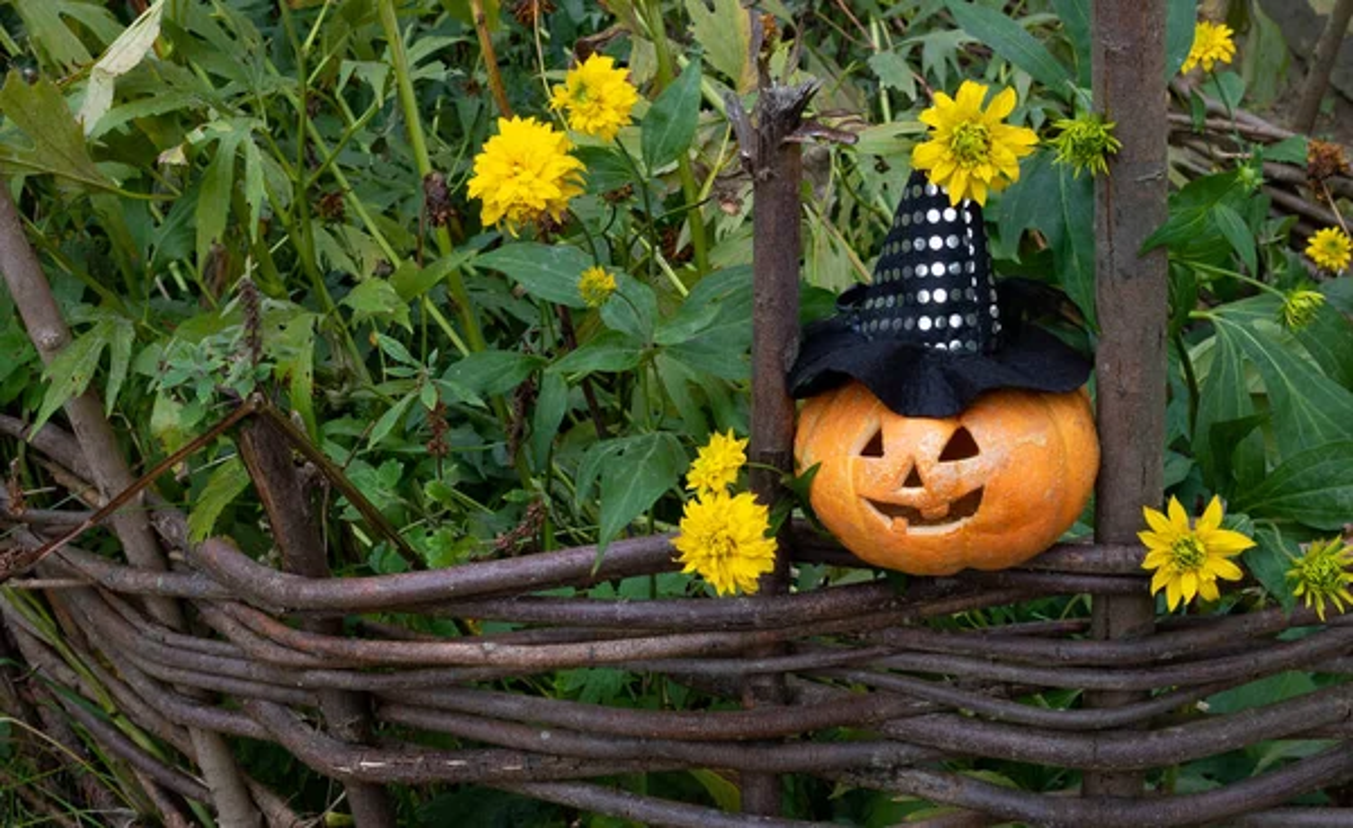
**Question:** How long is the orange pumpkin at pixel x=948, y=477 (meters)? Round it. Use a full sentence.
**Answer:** The true length of the orange pumpkin at pixel x=948, y=477, not its pixel size, is 0.2 m.

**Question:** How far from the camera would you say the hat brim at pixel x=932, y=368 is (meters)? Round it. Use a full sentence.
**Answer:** The distance between the lens and the hat brim at pixel x=932, y=368 is 1.5 m.

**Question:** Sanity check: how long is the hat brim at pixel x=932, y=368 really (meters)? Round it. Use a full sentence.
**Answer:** In real life, the hat brim at pixel x=932, y=368 is about 0.2 m long.

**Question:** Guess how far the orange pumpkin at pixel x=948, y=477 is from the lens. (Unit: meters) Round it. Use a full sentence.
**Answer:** The orange pumpkin at pixel x=948, y=477 sits 1.5 m from the camera.

